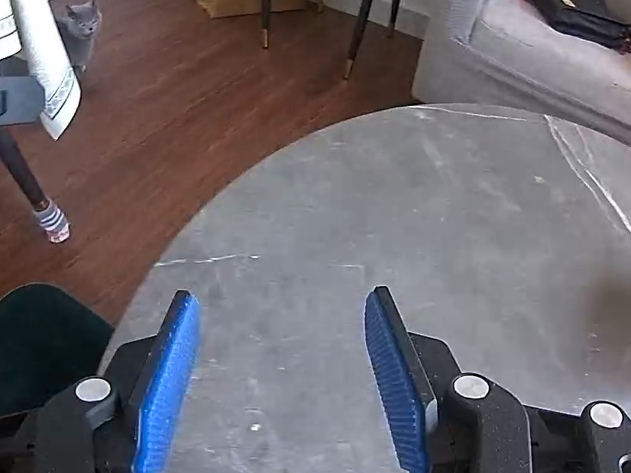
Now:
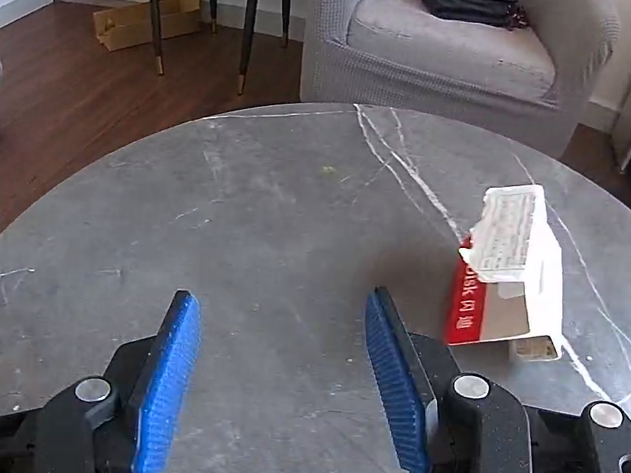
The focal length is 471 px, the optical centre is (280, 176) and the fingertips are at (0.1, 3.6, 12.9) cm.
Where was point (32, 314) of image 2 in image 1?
[263, 311]
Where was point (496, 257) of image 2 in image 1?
out of view
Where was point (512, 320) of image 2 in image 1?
out of view
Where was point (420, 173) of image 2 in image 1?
[612, 195]
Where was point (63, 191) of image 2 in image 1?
[276, 166]
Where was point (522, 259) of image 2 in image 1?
out of view
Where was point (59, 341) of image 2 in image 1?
[302, 346]
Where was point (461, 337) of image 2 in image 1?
out of view
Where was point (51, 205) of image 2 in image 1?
[265, 181]
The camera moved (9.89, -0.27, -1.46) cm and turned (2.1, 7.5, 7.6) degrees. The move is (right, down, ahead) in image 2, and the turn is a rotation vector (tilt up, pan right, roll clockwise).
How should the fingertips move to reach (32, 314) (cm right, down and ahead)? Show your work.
In image 1: (263, 311)
Lens distortion: too large to triangulate
Estimated depth ≈ 20.3 cm
Right of the camera ≈ -12.3 cm
Down from the camera ≈ 6.9 cm
From the fingertips = (right, down, depth) − fingertips = (-12.3, 6.9, 20.3) − (0.1, 3.6, 12.9) = (-12.4, 3.3, 7.4) cm
Between the fingers? no
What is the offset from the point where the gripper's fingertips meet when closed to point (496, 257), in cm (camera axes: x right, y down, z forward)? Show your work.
In image 1: out of view, so can't triangulate
Estimated depth ≈ 18.8 cm
Right of the camera ≈ 9.4 cm
Down from the camera ≈ 3.5 cm
From the fingertips = (right, down, depth) − fingertips = (9.4, 3.5, 18.8) − (0.1, 3.6, 12.9) = (9.3, -0.1, 5.9) cm
Between the fingers? no
